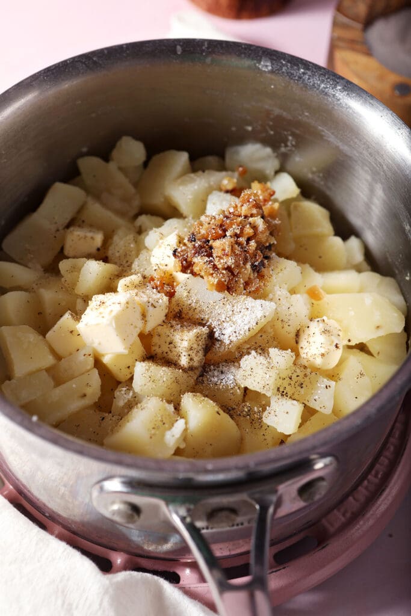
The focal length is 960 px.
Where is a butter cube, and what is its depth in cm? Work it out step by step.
Location: (111, 322)
Edge pixels: (88, 344), (135, 299)
Span in pixels = √((135 - 88)² + (344 - 299)²) = 65 px
True span ≈ 2.8 cm
Distance from the camera = focal length · true span / span in pixels = 960 · 2.8 / 65 = 41.4 cm
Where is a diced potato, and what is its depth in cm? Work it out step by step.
Location: (221, 314)
Edge pixels: (174, 297), (260, 328)
Span in pixels = √((260 - 174)² + (328 - 297)²) = 91 px
True span ≈ 4.1 cm
Distance from the camera = focal length · true span / span in pixels = 960 · 4.1 / 91 = 43.3 cm
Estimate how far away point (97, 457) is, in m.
0.329
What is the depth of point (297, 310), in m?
0.436
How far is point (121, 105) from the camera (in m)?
0.478
